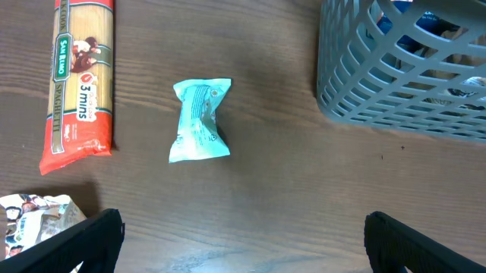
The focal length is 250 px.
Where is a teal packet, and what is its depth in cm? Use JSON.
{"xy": [200, 144], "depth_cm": 32.0}
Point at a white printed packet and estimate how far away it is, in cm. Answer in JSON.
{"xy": [41, 216], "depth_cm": 29.0}
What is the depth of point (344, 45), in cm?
23.7
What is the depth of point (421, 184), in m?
0.362
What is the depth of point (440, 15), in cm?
13.8
